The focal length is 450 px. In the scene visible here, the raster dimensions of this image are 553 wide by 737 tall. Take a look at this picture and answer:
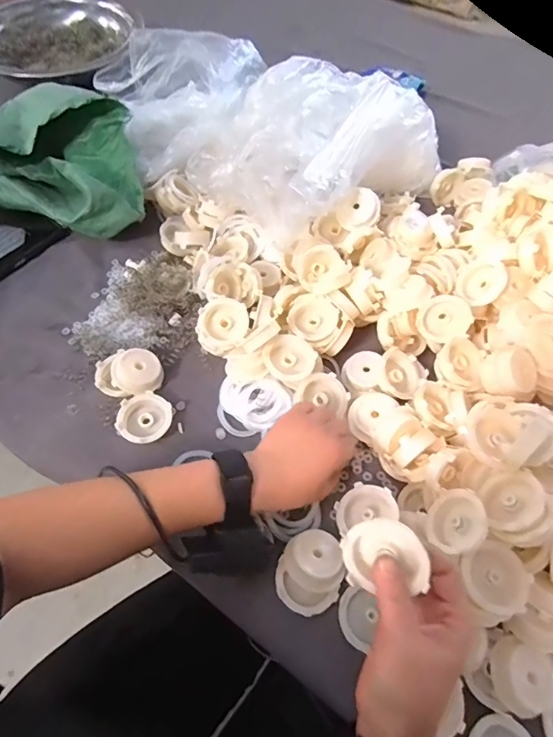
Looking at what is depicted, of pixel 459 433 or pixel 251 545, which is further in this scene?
pixel 459 433

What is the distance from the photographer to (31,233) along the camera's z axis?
65.9cm

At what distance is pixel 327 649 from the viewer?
1.206 ft

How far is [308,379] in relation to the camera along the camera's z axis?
47.0 cm

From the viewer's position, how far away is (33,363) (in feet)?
1.695

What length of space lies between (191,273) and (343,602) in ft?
1.340

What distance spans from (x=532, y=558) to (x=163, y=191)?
1.939ft

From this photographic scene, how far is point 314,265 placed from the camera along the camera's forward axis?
531 millimetres

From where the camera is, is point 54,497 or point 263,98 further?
point 263,98

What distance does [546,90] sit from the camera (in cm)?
97.3

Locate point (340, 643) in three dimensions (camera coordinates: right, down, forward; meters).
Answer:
(0.052, 0.223, 0.367)

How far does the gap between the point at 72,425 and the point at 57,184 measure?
1.039 feet

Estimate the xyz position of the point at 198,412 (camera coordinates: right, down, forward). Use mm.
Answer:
(-84, 48, 486)

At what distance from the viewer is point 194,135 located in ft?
2.069

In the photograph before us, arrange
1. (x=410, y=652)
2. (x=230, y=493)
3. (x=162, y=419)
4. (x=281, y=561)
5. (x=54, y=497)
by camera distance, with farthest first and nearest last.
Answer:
(x=162, y=419) → (x=281, y=561) → (x=230, y=493) → (x=54, y=497) → (x=410, y=652)

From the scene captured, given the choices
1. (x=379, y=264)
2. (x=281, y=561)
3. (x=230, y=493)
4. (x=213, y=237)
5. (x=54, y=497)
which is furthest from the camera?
(x=213, y=237)

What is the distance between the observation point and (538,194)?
21.13 inches

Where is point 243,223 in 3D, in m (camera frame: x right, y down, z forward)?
(-0.043, -0.189, 0.590)

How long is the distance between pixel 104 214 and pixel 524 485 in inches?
21.46

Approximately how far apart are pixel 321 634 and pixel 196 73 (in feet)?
2.514

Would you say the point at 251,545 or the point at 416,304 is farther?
the point at 416,304

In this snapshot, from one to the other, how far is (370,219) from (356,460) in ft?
0.969

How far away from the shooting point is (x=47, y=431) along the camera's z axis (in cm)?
47.3
